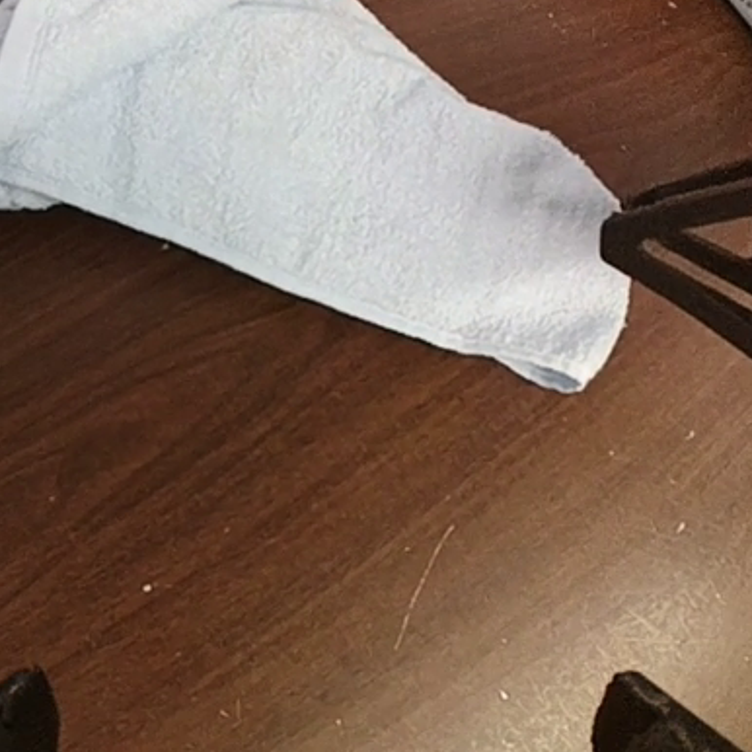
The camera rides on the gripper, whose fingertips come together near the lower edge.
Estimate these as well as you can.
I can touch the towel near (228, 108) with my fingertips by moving 3.9 cm to the left, 8.5 cm up and 20.1 cm forward.
